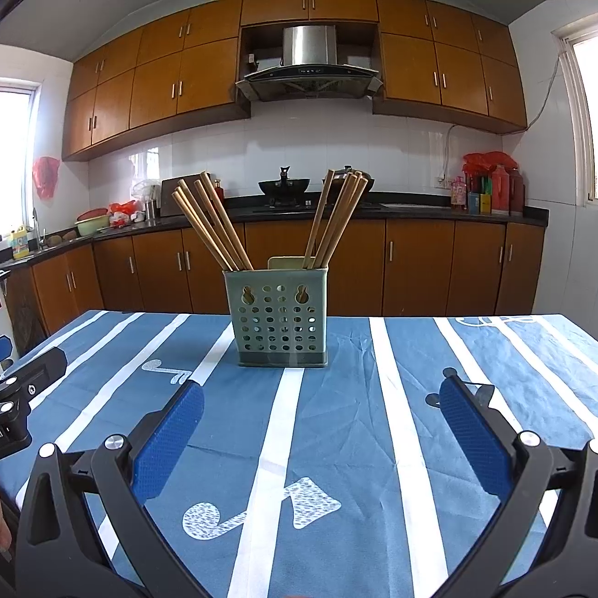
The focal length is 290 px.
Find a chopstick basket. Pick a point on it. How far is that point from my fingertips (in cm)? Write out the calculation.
Where the fingertips would meet: pixel (325, 377), depth ≈ 12.9 cm
Chopstick basket: pixel (278, 304), depth ≈ 36.2 cm
Forward = object depth - fingertip depth = 36.2 - 12.9 = 23.3 cm
Right of the fingertips ≈ -5.8 cm
Down from the fingertips ≈ -3.0 cm
Straight-line distance = sqrt(forward^2 + right^2 + down^2) = sqrt(23.3^2 + (-5.8)^2 + (-3.0)^2) = 24.2 cm
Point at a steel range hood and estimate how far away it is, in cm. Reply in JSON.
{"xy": [311, 71], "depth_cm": 125.9}
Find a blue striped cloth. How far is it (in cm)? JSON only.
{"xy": [308, 482], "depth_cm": 21.8}
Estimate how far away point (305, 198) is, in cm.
170.8
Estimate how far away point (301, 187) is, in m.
1.623
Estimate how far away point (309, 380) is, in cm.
36.8
